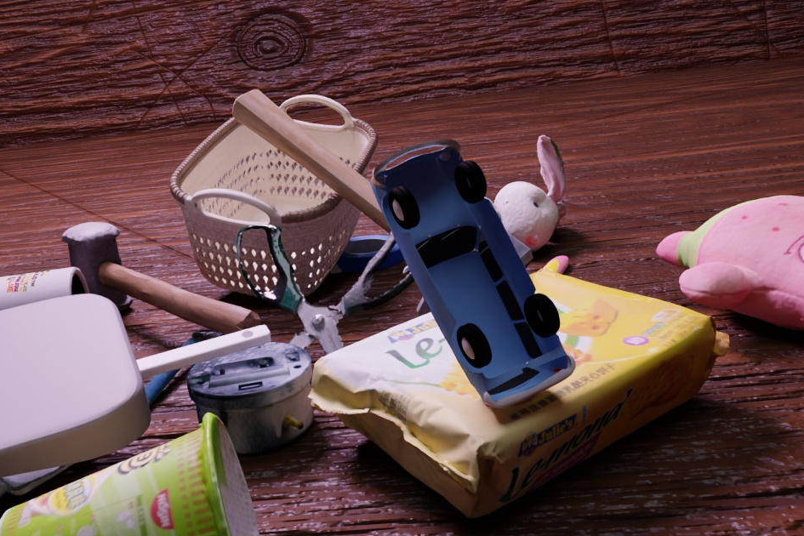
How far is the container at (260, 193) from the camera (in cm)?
85.6
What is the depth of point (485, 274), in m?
0.41
